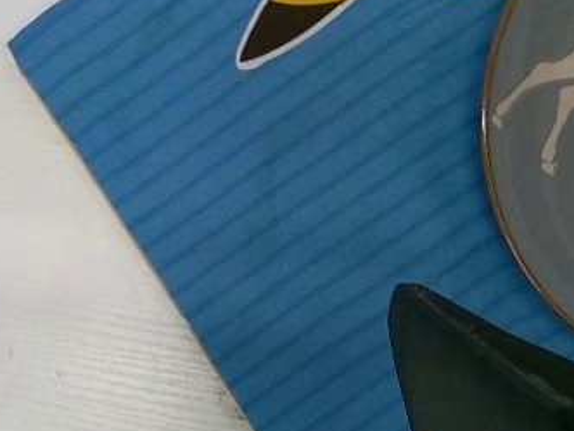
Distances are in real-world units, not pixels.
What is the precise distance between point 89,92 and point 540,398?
0.813 feet

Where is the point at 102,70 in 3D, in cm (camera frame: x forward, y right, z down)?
(29.0, -8.1, -6.4)

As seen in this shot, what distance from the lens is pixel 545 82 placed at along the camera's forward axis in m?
0.280

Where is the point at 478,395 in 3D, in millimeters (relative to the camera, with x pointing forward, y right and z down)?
(104, 28, 27)

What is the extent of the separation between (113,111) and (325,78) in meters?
0.093

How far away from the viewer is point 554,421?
8.2cm

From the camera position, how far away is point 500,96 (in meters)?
0.275

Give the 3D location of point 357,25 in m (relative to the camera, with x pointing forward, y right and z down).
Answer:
(0.291, 0.029, -0.080)

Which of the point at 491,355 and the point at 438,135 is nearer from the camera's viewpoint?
the point at 491,355

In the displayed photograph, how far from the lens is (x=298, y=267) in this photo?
29.1cm

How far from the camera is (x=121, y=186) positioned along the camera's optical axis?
291 millimetres

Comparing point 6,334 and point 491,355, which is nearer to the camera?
point 491,355

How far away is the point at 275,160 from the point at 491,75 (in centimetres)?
9.2

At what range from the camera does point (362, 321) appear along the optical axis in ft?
0.955

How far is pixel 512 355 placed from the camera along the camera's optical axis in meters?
0.103

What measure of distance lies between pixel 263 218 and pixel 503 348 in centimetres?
19.1

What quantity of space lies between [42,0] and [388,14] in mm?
152

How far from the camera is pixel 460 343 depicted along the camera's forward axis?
0.111m

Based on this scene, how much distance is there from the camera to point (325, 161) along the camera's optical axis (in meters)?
0.291

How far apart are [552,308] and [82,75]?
0.217 metres

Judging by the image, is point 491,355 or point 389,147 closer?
point 491,355
